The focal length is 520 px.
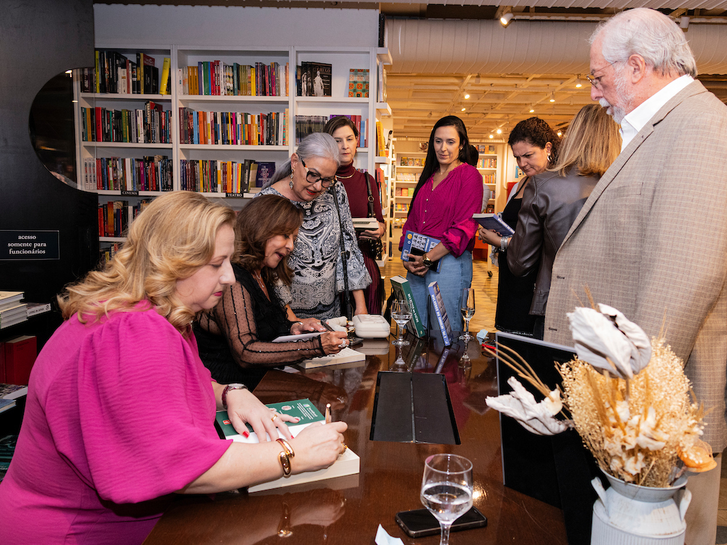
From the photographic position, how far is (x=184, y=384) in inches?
41.8

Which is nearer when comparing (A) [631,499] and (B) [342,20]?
(A) [631,499]

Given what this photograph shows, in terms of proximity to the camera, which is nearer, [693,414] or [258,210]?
[693,414]

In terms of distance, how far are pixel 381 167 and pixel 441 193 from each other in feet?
5.64

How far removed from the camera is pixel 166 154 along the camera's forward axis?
190 inches

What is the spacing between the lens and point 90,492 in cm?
108

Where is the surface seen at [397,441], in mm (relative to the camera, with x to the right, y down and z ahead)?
(83, 410, 1275)

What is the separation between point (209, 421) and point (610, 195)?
1.21 meters

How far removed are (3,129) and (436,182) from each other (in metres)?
2.36

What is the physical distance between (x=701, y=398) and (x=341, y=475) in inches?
37.0

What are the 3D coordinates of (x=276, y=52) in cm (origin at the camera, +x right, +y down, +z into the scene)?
(-75, -190, 453)

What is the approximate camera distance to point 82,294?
115cm

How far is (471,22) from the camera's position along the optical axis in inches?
211

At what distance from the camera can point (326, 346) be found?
1.81 meters

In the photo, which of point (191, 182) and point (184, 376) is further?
point (191, 182)

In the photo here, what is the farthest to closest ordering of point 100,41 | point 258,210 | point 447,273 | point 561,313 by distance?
point 100,41
point 447,273
point 258,210
point 561,313

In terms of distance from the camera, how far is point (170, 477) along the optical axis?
3.10 ft

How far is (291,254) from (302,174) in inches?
15.9

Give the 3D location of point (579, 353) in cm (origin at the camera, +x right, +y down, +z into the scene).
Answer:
(28, 11, 68)

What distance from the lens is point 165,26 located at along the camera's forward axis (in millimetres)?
4689

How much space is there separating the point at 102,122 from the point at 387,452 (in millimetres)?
4452

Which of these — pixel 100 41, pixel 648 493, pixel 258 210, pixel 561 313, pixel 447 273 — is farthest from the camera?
pixel 100 41

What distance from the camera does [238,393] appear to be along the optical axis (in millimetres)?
1415
